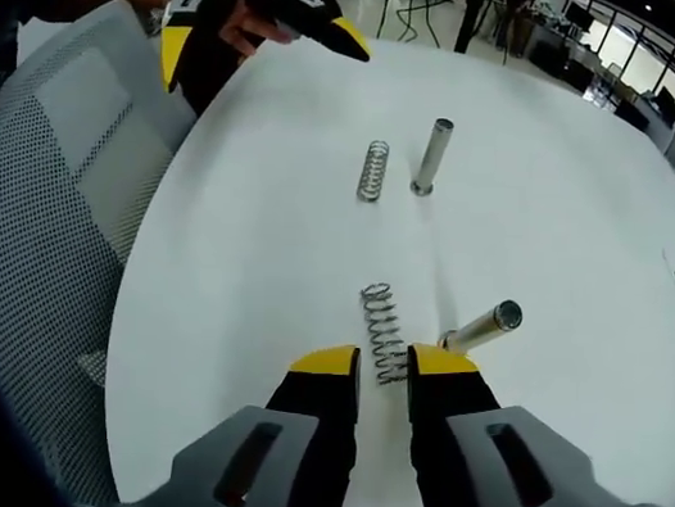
Q1. What's the camera depth reading for the spot at (157, 197)? Reply in plain English.
A1. The spot at (157, 197) sits 17.9 centimetres from the camera.

Q2. Is it the case that the pin at pixel (479, 329) lies farther from the camera than the spot at (214, 197)? (Y/N)
A2. N

Q3. How far apart, point to point, are the table at pixel (273, 208) and the pin at pixel (479, 329)? Reply in plain English.
A3. The table at pixel (273, 208) and the pin at pixel (479, 329) are 13.8 centimetres apart.

Q4. Work out whether the spot at (472, 274) or the spot at (195, 403) is the more distant one. Reply in plain English.
A4. Of the spot at (472, 274) and the spot at (195, 403), the one sitting further away is the spot at (472, 274).

Q5. Could you work out the distance between the spring at pixel (381, 322) and the spot at (241, 274)? Reply in plain English.
A5. The spring at pixel (381, 322) and the spot at (241, 274) sit about 8.2 centimetres from each other.

